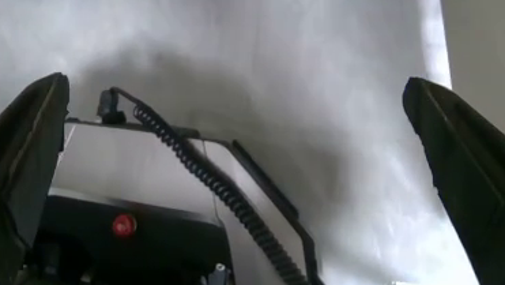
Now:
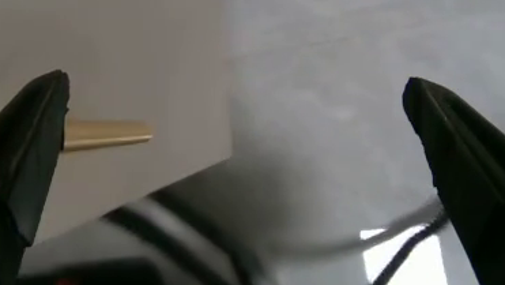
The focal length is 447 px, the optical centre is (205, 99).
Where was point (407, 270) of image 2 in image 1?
out of view
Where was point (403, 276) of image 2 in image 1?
out of view
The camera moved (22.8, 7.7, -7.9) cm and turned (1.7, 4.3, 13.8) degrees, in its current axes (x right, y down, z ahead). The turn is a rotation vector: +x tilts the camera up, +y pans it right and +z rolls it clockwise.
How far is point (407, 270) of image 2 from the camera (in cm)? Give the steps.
In image 1: out of view, so can't triangulate
Estimated depth ~ 74.8 cm
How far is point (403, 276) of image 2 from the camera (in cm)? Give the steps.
In image 1: out of view, so can't triangulate
Estimated depth ~ 74.9 cm
